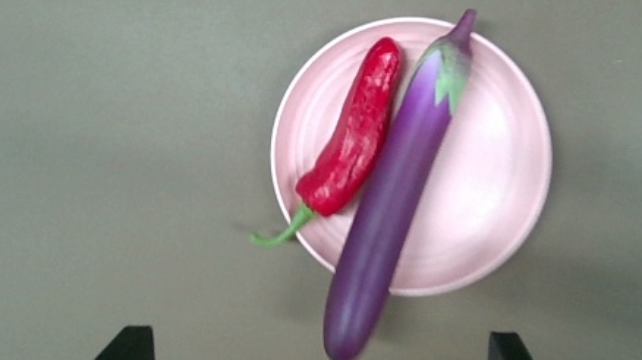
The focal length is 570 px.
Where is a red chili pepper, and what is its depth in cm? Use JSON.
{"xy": [345, 164], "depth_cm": 39.5}
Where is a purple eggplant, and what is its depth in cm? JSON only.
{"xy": [393, 188], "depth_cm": 37.6}
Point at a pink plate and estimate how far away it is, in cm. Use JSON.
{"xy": [481, 202], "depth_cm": 41.7}
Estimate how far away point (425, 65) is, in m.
0.373
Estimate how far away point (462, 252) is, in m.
0.416
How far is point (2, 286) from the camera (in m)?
0.482
